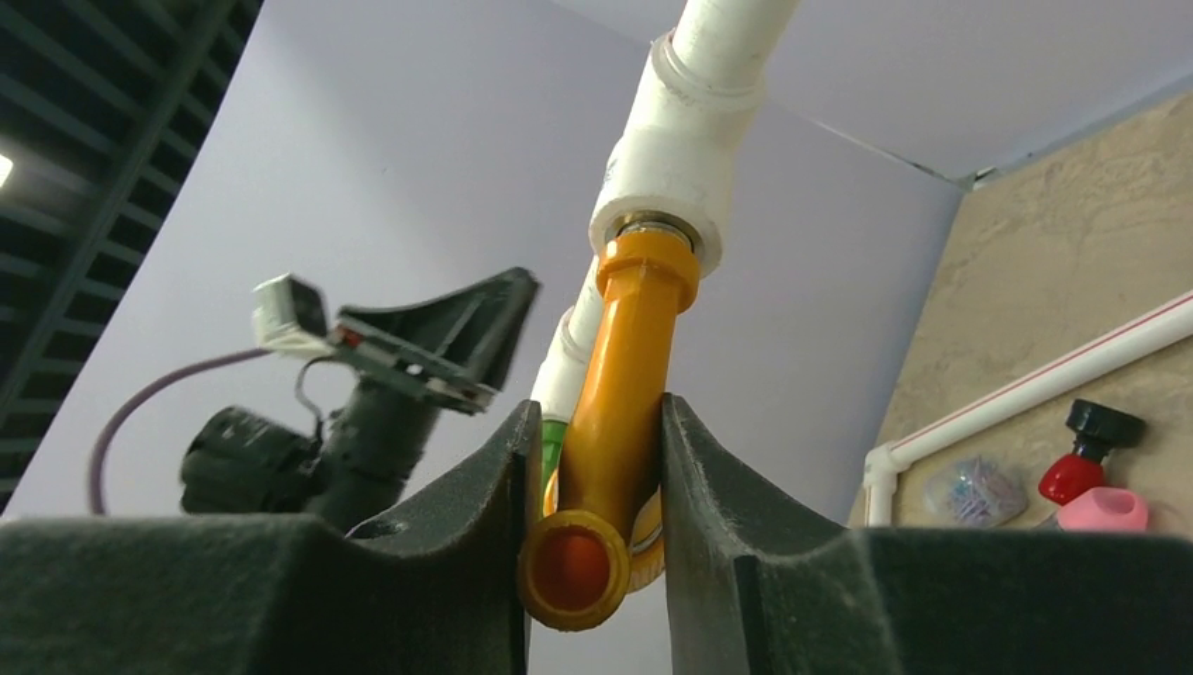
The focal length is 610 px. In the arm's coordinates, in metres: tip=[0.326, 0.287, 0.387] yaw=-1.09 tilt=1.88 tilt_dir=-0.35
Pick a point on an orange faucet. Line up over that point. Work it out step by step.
Orange faucet: at (619, 395)
Where the gripper would land: right of the picture
Offset right in the picture ≈ 0.006 m (measured parallel to the ground, though from here the point appears left of the landing spot)
Offset up in the picture ≈ -0.014 m
Picture right, in the arm's axes = (cos(yaw), sin(yaw)) = (cos(-1.09), sin(-1.09)) = (0.462, -0.887)
Picture up, in the arm's axes = (-sin(yaw), cos(yaw)) = (0.887, 0.462)
Move = offset right · picture right + offset up · picture up = 0.006 · (0.462, -0.887) + (-0.014) · (0.887, 0.462) = (-0.010, -0.012) m
Goal = tip + move = (0.326, 0.287) + (-0.010, -0.012) = (0.316, 0.275) m
Distance to move = √((-0.010)² + (-0.012)²) = 0.016 m
Lined up already (within 0.02 m)? 0.016 < 0.02, so yes
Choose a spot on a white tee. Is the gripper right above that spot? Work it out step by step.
White tee: at (675, 155)
Where the gripper would land: right of the picture
Offset right in the picture ≈ 0.073 m (measured parallel to the ground, though from here the point appears left of the landing spot)
Offset up in the picture ≈ 0.027 m
Picture right, in the arm's axes = (cos(yaw), sin(yaw)) = (cos(-1.09), sin(-1.09)) = (0.462, -0.887)
Picture up, in the arm's axes = (-sin(yaw), cos(yaw)) = (0.887, 0.462)
Move = offset right · picture right + offset up · picture up = 0.073 · (0.462, -0.887) + 0.027 · (0.887, 0.462) = (0.058, -0.052) m
Goal = tip + move = (0.326, 0.287) + (0.058, -0.052) = (0.384, 0.235) m
Distance to move = √(0.058² + (-0.052)²) = 0.078 m
Lined up (within 0.02 m)? 0.078 ≥ 0.02, so no
